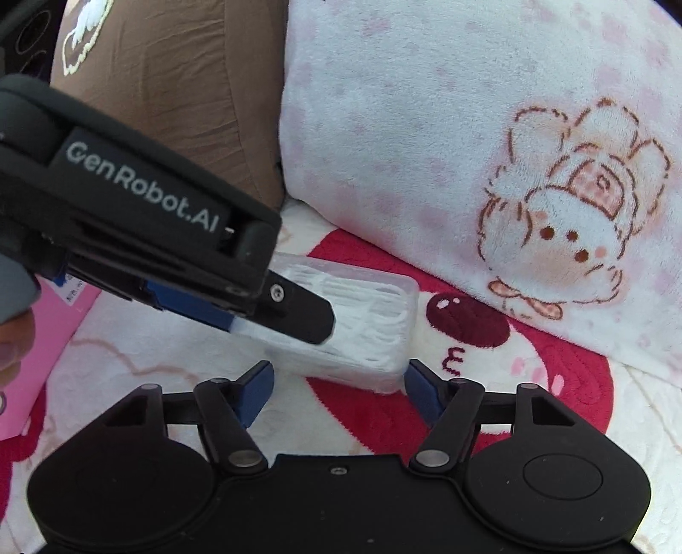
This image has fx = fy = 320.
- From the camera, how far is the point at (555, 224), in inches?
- 5.2 inches
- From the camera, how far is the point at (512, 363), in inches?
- 6.3 inches
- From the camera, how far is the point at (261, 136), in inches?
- 8.1 inches
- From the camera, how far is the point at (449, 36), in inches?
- 4.0 inches
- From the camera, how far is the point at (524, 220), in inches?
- 5.6 inches
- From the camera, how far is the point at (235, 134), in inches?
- 7.7 inches
